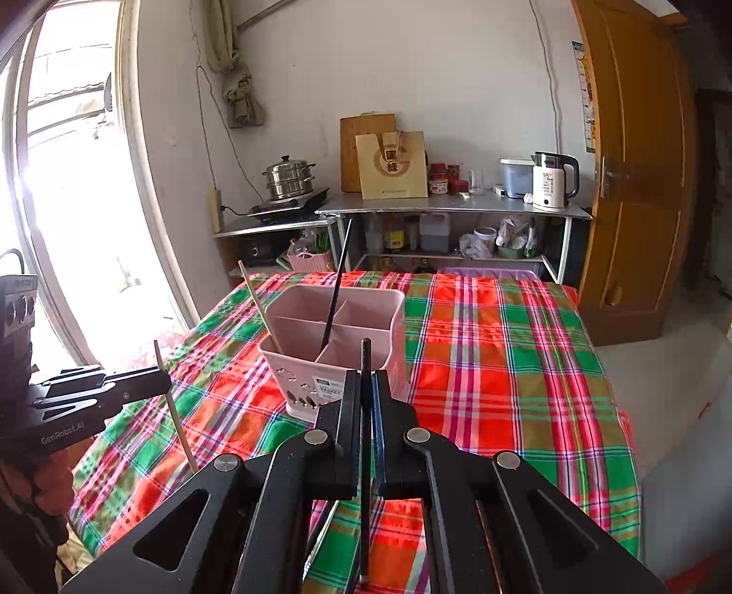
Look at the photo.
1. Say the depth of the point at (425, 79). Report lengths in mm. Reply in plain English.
It's roughly 1175 mm from the lens.
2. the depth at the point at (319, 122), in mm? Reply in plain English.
Its depth is about 1432 mm.
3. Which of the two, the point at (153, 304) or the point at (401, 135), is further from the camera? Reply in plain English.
It's the point at (153, 304).
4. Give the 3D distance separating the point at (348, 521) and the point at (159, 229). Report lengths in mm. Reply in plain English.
Around 1464 mm.
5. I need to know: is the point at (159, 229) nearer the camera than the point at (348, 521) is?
no
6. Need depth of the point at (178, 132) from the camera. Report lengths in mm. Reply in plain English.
Roughly 1050 mm from the viewpoint.
